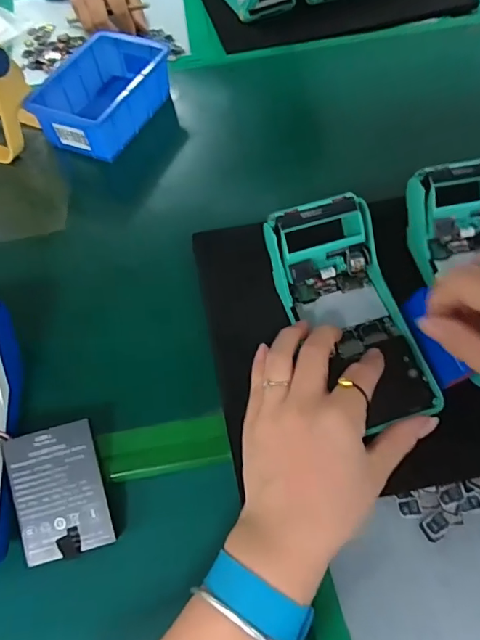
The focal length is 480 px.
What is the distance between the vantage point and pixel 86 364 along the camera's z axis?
390 millimetres

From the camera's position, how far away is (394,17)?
24.59 inches

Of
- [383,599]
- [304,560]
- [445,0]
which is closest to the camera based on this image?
[304,560]

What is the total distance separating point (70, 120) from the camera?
1.571 feet

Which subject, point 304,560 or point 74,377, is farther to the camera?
point 74,377

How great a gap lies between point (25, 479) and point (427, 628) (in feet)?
0.894

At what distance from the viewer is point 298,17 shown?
0.645 meters

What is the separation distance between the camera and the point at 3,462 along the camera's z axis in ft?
1.083

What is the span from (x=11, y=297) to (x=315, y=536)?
32.0cm

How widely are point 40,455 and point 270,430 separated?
16.2 centimetres

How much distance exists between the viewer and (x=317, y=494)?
0.880 ft

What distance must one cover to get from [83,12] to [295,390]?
598 millimetres

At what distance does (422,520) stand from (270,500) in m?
0.114

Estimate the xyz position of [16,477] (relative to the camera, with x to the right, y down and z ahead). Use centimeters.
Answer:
(-15.1, 10.6, 32.6)

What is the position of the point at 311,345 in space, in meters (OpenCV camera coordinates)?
(0.047, 0.017, 0.316)

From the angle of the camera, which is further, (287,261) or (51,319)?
(51,319)

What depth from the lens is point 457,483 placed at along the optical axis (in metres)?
0.325

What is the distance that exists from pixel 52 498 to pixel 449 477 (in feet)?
0.900

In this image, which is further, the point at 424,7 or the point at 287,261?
the point at 424,7

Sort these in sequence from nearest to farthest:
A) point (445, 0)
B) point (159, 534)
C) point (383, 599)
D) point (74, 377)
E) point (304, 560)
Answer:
point (304, 560) → point (383, 599) → point (159, 534) → point (74, 377) → point (445, 0)

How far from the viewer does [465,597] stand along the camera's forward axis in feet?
0.969

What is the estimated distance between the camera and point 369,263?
36.7 centimetres

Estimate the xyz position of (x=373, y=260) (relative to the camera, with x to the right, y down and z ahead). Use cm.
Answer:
(10.3, -4.6, 36.6)
